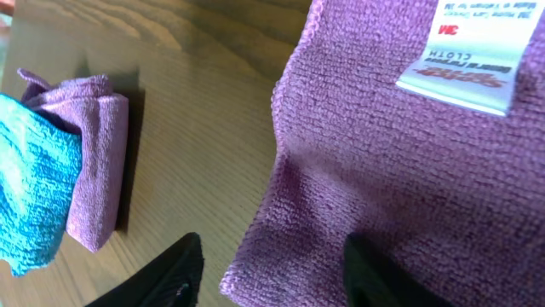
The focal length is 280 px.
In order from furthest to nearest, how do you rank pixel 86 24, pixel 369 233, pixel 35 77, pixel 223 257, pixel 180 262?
pixel 86 24, pixel 35 77, pixel 223 257, pixel 369 233, pixel 180 262

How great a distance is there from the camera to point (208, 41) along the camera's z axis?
0.586 ft

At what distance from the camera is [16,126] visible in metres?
0.224

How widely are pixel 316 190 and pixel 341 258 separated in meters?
0.025

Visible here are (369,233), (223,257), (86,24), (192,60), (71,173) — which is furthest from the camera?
(86,24)

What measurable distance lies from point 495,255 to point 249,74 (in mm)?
132

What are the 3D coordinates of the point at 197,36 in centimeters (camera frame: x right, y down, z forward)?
(-4.9, -7.8, 18.6)

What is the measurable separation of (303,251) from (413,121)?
58mm

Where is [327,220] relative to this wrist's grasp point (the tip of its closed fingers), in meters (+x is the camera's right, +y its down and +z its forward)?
(0.021, -0.010, 0.005)

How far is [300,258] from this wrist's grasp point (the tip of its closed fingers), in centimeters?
1.4

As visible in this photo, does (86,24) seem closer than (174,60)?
No

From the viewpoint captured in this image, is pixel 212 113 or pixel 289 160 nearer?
pixel 289 160

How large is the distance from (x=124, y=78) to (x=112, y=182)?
0.091 m

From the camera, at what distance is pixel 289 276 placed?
0.101m

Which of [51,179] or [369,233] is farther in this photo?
[51,179]

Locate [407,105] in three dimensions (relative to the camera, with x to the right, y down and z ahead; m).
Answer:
(0.044, -0.015, 0.087)

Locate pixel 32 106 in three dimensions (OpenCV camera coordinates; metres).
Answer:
(-0.208, -0.040, 0.239)

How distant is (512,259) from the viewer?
0.078m

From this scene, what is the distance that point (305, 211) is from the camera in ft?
0.341

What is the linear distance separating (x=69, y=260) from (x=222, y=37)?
0.935 ft

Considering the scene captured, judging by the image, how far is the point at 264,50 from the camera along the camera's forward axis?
0.497 ft

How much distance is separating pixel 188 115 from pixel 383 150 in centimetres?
13.5

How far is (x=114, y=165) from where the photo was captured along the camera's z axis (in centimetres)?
21.2

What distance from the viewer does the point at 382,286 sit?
64 mm

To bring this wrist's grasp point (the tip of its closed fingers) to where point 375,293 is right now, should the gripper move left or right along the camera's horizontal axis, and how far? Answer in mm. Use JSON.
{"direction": "right", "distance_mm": 26}

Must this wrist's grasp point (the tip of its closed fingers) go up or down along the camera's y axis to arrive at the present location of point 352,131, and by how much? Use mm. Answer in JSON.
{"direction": "up", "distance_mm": 42}

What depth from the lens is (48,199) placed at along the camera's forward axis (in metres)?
0.208
